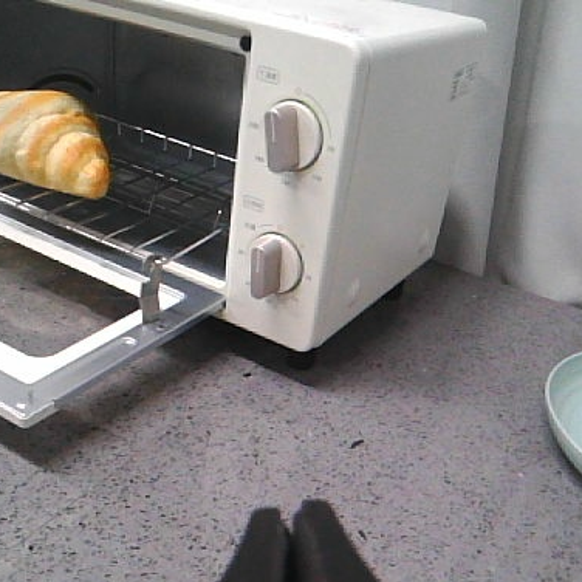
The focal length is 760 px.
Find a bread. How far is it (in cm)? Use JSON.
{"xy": [36, 138], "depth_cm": 47.7}
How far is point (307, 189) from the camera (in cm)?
40.6
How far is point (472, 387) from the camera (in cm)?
50.1
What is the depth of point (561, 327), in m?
0.598
